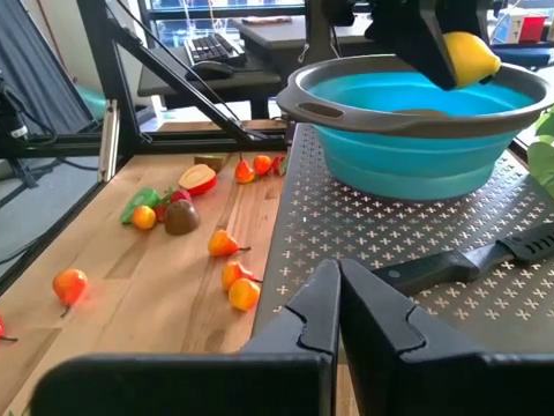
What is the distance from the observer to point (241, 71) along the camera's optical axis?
0.988 meters

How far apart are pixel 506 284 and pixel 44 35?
12.049 ft

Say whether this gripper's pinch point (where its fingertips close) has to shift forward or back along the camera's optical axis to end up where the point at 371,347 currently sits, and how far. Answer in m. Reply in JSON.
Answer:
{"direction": "back", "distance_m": 0.036}

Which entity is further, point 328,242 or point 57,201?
point 57,201

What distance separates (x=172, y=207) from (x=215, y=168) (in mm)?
158

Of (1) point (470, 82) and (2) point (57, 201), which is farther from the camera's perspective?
(2) point (57, 201)

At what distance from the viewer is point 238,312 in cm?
38.5

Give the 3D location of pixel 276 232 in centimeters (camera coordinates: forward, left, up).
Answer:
(26.4, 0.0, -1.7)

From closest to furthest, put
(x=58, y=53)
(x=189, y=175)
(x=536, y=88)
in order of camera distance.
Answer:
1. (x=536, y=88)
2. (x=189, y=175)
3. (x=58, y=53)

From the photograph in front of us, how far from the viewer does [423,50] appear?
0.275 metres

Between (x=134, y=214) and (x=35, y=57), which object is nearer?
(x=134, y=214)

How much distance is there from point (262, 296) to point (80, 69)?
3667 mm

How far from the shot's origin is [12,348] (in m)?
0.369

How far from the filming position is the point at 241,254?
0.464 m

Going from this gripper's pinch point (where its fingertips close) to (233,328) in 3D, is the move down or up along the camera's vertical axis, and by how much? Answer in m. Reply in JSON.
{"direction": "down", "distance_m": 0.098}

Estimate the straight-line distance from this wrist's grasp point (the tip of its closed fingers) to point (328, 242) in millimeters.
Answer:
142

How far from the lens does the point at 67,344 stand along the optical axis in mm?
367

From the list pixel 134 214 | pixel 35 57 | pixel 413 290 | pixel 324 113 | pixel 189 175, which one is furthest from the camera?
pixel 35 57

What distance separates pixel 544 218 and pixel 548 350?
12.1cm

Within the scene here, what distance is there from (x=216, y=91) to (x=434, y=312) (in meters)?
0.849

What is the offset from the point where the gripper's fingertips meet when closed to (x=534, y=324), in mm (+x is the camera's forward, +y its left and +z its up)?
(70, -110, -40)

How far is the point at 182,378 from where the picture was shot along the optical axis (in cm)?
3.5

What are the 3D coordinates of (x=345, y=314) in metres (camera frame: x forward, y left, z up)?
(0.088, -0.017, -0.025)

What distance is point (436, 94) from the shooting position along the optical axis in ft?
1.163

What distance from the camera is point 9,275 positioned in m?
0.456

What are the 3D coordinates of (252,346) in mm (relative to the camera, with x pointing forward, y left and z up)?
(60, 4, -22)

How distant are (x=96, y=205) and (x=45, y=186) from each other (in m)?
2.230
